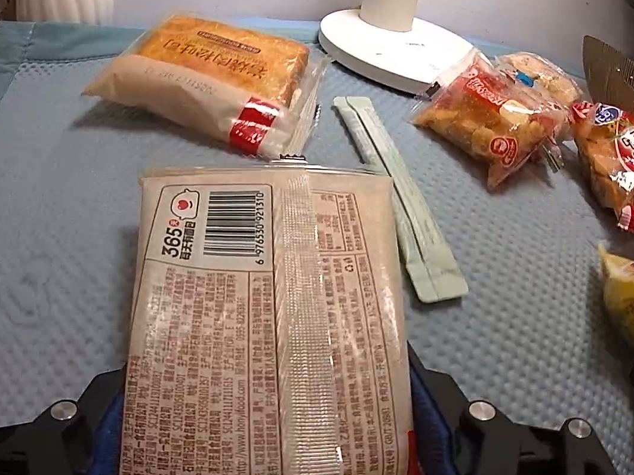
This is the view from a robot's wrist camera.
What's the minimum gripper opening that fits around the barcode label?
18mm.
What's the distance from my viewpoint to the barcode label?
117mm.
